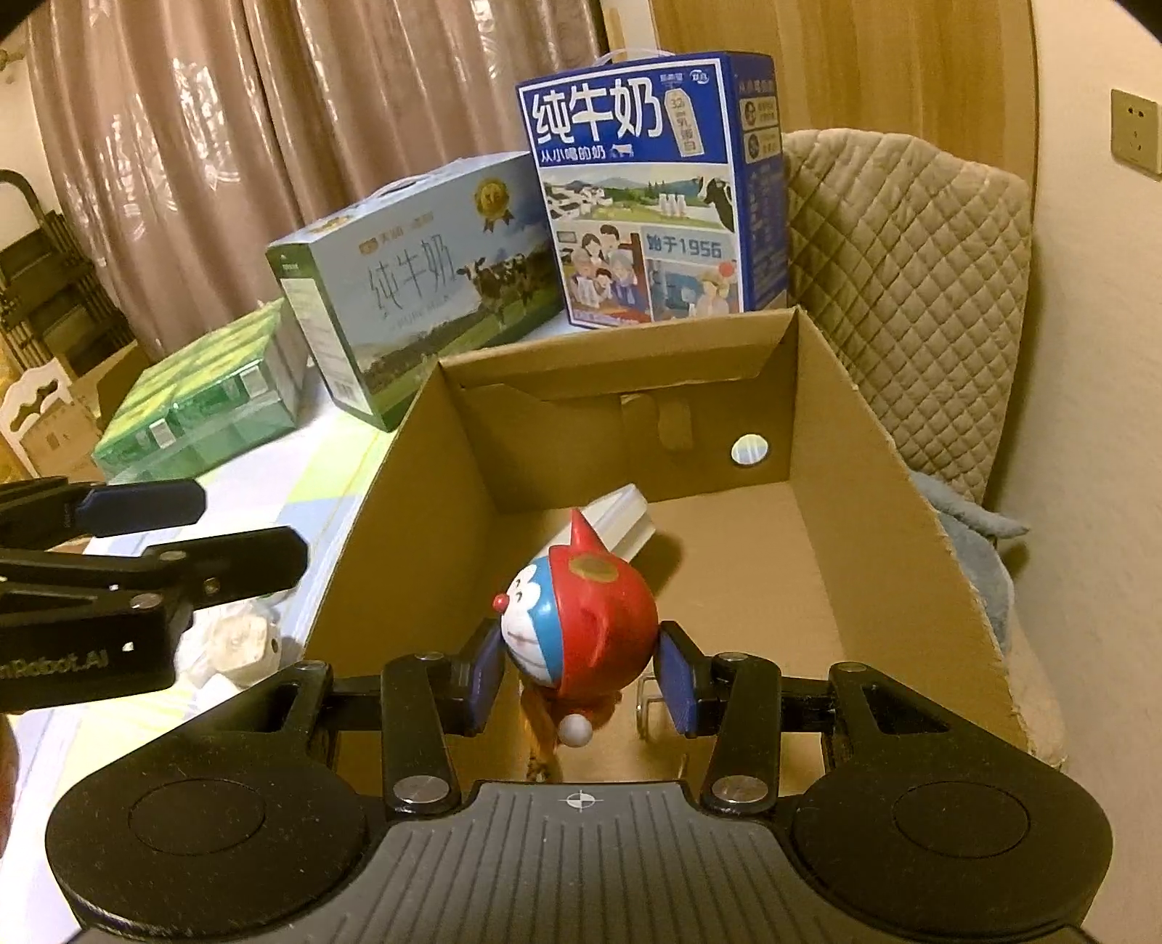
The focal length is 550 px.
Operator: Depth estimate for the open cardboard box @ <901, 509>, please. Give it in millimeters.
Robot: approximately 177 millimeters
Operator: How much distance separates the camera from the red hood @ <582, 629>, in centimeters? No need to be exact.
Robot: approximately 12 centimeters
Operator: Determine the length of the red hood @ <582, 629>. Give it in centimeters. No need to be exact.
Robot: approximately 4 centimeters
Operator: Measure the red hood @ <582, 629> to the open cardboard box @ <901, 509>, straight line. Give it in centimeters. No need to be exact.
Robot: approximately 13 centimeters
